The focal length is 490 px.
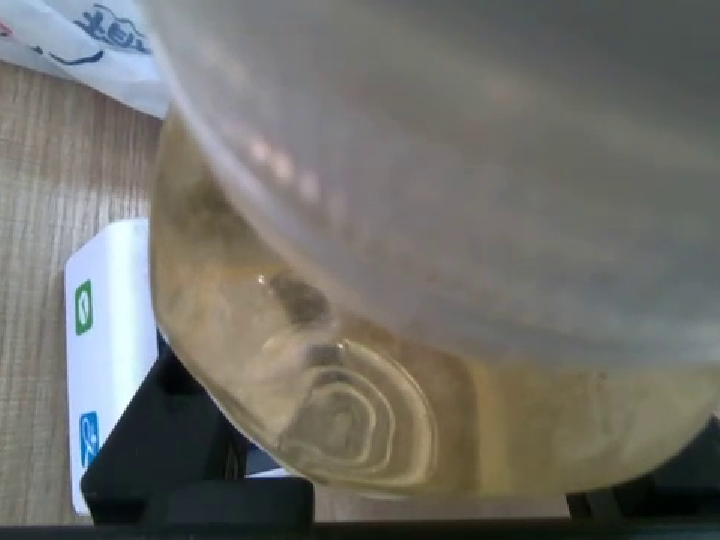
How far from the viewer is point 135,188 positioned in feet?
0.736

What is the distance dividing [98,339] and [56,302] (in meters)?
0.043

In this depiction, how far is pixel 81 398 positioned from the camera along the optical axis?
0.543 feet

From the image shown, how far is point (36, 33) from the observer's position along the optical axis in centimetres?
16.3

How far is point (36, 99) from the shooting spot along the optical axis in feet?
0.670

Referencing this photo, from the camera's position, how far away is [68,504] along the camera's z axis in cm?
17.2

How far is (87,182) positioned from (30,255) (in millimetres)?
42

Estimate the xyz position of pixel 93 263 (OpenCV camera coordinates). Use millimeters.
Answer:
(-94, -2, 169)

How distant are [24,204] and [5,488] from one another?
105 mm

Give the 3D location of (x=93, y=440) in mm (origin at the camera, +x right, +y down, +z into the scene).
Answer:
(-88, 56, 158)

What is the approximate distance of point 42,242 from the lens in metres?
0.190

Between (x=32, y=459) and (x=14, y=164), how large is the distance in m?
0.115

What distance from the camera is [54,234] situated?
19.4 centimetres

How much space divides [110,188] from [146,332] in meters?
0.094

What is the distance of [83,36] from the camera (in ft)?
0.548

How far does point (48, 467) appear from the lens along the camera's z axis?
0.171 meters

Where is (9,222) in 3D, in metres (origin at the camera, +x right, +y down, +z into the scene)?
(-0.136, -0.018, 0.185)

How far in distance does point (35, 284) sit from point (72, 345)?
3.2cm
